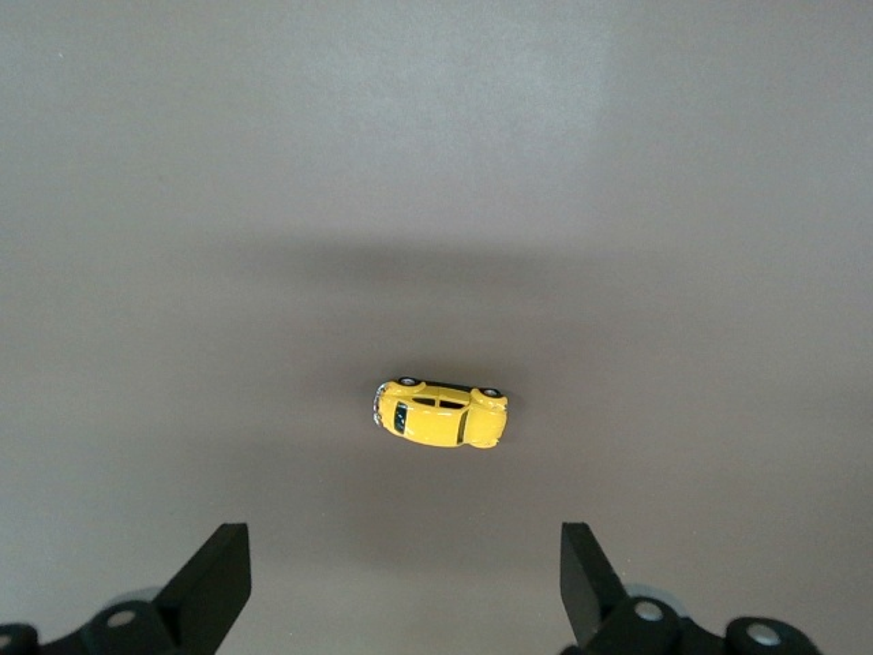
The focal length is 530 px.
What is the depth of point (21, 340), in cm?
43.7
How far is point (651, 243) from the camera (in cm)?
40.7
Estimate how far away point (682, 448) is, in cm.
45.9
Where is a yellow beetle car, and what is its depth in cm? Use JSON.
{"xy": [441, 415], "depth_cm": 41.2}
